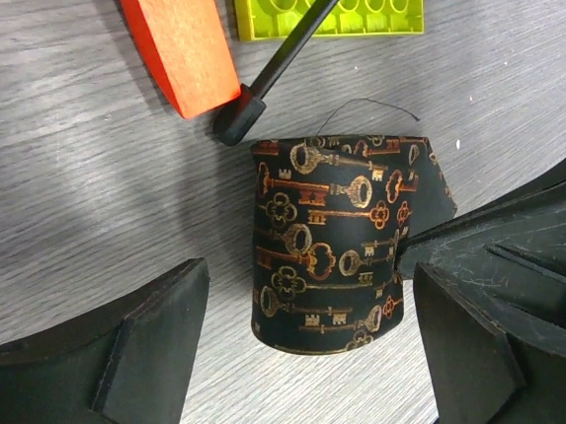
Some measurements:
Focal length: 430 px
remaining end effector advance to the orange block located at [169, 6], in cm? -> 4.8 cm
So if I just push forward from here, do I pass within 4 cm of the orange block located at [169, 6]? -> no
